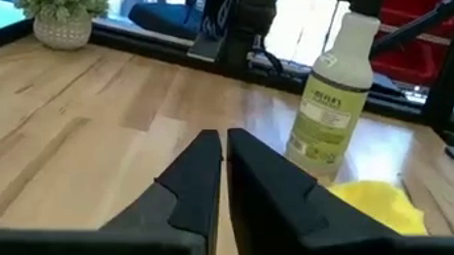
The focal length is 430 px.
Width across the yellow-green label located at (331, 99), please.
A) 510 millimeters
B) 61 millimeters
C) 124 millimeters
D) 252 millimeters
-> B) 61 millimeters
